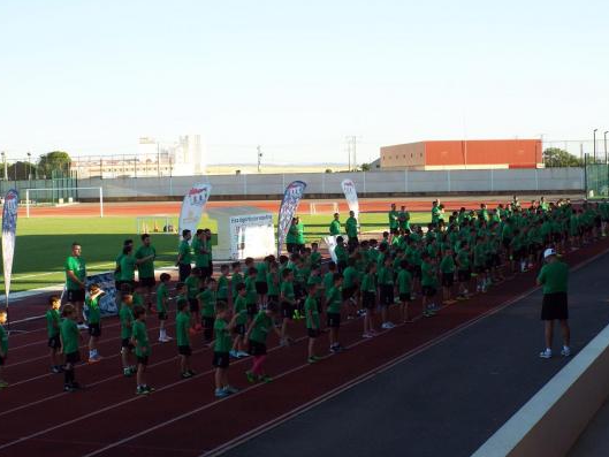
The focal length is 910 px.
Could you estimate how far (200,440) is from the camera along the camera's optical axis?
1086cm

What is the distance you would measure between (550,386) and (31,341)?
12.9 meters

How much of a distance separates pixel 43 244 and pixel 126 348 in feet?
100

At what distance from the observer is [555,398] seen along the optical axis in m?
8.11

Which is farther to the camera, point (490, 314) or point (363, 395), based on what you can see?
point (490, 314)

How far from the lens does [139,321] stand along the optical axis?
13249 millimetres

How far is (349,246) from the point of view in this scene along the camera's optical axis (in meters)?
22.3

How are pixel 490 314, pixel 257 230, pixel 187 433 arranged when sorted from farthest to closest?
1. pixel 257 230
2. pixel 490 314
3. pixel 187 433

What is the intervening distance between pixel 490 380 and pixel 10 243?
11876mm

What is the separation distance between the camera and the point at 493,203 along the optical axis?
7447 cm

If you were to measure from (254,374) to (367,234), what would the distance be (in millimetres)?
30006

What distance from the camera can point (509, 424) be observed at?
284 inches

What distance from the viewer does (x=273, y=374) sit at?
47.5ft

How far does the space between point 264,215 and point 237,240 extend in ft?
8.01

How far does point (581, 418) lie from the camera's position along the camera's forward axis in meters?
9.25

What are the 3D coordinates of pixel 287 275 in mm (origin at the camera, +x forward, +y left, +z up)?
(16399, 311, -851)

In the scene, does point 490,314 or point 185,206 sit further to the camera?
point 185,206

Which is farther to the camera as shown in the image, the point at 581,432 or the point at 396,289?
the point at 396,289

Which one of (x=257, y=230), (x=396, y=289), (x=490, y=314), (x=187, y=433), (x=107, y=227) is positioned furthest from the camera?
(x=107, y=227)

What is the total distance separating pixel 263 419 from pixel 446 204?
208 ft

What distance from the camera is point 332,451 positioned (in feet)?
33.5

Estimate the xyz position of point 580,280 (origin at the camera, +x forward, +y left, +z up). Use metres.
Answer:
(25.32, -7.67, -1.44)

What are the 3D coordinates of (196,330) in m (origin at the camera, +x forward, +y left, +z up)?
(18.84, 2.24, -2.12)
